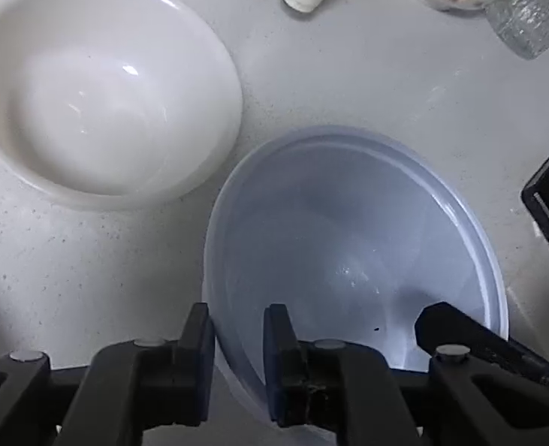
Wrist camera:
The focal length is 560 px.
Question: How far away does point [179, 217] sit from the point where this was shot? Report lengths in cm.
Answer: 26.0

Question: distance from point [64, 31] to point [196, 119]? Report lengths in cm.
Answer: 7.7

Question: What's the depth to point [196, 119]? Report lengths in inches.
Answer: 10.0

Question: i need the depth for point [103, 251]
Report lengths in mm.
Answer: 237

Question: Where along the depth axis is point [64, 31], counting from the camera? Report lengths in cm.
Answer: 24.4

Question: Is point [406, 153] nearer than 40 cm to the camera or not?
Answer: yes

